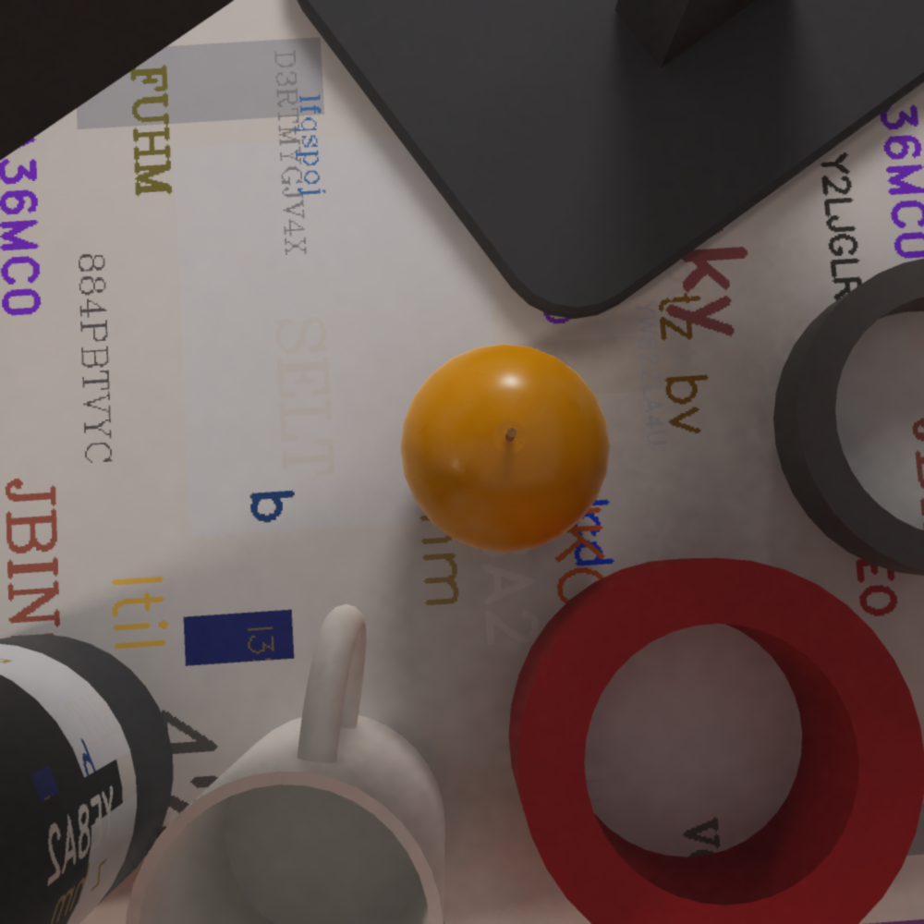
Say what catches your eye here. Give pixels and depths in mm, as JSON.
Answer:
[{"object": "mug", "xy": [304, 828], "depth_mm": 334}]

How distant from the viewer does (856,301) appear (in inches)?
13.05

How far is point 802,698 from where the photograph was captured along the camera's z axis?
335mm

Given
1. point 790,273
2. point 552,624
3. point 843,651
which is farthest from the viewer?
point 790,273

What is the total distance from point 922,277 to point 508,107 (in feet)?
0.468

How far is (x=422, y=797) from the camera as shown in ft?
0.951

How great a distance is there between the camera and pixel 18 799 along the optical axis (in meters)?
0.225

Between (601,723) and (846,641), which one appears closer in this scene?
(846,641)

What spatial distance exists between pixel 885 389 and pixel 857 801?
0.445 feet

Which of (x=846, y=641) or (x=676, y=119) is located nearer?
(x=846, y=641)

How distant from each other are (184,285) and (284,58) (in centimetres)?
8.5

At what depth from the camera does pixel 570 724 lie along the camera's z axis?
295 millimetres

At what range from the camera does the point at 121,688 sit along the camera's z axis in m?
0.321

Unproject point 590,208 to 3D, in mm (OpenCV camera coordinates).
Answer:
(42, -83, 348)

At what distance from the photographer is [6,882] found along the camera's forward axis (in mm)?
212

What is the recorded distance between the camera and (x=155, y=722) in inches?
13.07

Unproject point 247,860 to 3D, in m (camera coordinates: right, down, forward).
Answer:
(-0.067, 0.125, 0.333)

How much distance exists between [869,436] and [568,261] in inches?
4.54
